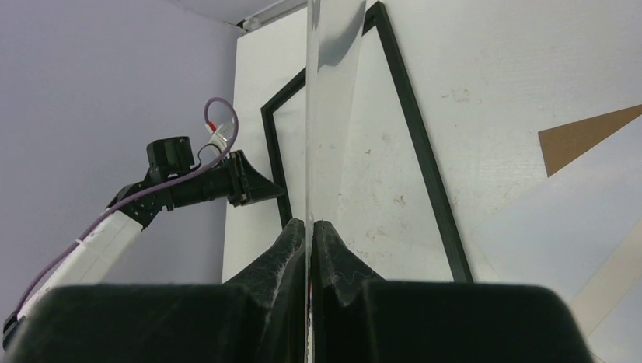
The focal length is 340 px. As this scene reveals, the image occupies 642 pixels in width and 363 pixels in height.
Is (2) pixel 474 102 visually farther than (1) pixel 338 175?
No

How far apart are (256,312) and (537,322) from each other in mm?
30

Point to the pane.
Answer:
(309, 112)

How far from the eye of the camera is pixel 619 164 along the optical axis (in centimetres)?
31.5

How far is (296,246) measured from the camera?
4.09 inches

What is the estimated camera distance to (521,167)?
1.228 ft

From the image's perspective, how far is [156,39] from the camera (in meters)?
0.752

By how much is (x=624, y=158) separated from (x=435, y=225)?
0.203 m

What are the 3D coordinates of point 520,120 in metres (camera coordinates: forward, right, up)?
(0.377, 0.222, 0.068)

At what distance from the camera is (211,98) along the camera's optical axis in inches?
33.72

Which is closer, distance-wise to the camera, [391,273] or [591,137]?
[591,137]

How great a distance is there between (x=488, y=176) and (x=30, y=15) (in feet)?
2.673

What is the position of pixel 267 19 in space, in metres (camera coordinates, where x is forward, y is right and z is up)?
(0.786, -0.125, 0.379)

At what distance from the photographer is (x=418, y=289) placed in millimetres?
33

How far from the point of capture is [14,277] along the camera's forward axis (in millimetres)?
617

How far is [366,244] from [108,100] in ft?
2.000

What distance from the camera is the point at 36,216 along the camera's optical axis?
632 millimetres

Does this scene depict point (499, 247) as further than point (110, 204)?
No
